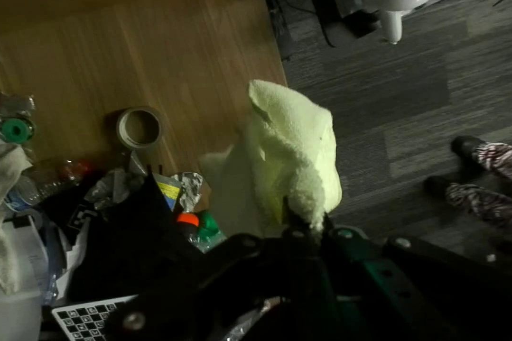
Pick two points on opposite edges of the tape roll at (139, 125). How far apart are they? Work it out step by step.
Actual size ≈ 8.8 cm
Edge pixels: (116, 131), (160, 124)
Size in pixels = √((160 − 116)² + (131 − 124)²) = 45 px
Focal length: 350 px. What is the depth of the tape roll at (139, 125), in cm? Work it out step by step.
Distance = focal length × actual size / size in pixels = 350 × 8.8 / 45 = 68.4 cm
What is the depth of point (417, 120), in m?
1.580
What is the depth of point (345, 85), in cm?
150.9
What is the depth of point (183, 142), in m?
0.743
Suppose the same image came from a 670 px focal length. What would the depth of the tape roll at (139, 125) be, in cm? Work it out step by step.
Distance = focal length × actual size / size in pixels = 670 × 8.8 / 45 = 131.0 cm
